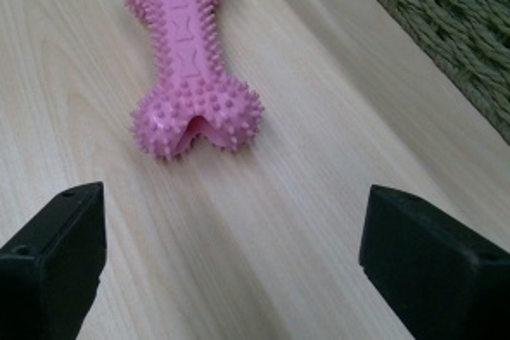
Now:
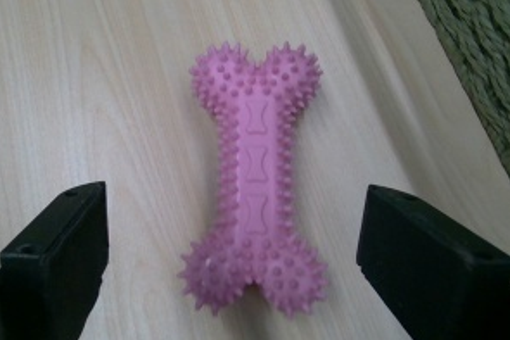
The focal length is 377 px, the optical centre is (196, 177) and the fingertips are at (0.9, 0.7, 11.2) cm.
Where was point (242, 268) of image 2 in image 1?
[185, 105]
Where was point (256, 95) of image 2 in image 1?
out of view
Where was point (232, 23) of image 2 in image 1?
out of view
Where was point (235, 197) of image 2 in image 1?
[169, 55]
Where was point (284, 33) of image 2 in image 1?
out of view
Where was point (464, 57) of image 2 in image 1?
out of view
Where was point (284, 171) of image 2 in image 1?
[207, 31]
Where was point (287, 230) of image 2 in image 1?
[218, 72]
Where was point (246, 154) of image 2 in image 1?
[172, 23]
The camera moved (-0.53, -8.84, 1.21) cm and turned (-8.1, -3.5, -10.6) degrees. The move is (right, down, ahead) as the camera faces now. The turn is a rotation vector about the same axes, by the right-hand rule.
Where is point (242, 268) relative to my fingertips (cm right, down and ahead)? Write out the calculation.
Match in image 1: (185, 105)
Lens distortion: small
Without the rotation = (185, 105) rotated by (8.1, 3.5, 10.6) degrees = (227, 49)
Disparity in y = 49 - 268 = -219 px
Pixels from centre = 49 - 177 = -128 px
Depth = (focal length · move down - pixels from centre · move ahead) / disparity = (377 · (-8.84) - (-128) · 1.21) / (-219) = (-3332.68 - (-154.88)) / (-219) = -3177.8 / (-219) = 14.5 cm
Right of the camera = (x - centre x) · depth / focal length = (242 - 196) · 14.5 / 377 = 1.8 cm
Down from the camera = (y - centre y) · depth / focal length = (268 - 177) · 14.5 / 377 = 3.5 cm
Offset = (right, down, depth) - fingertips = (1.8, 3.5, 14.5) - (0.9, 0.7, 11.2) = (0.9, 2.8, 3.3) cm
Between the fingers? no
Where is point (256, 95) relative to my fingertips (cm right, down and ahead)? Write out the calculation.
Match in image 1: out of view, so can't triangulate
Depth by eye ≈ 16.2 cm
Right of the camera = (x - centre x) · depth / focal length = (256 - 196) · 16.2 / 377 = 2.6 cm
Down from the camera = (y - centre y) · depth / focal length = (95 - 177) · 16.2 / 377 = -3.5 cm
Offset = (right, down, depth) - fingertips = (2.6, -3.5, 16.2) - (0.9, 0.7, 11.2) = (1.7, -4.2, 5.0) cm
Between the fingers? no
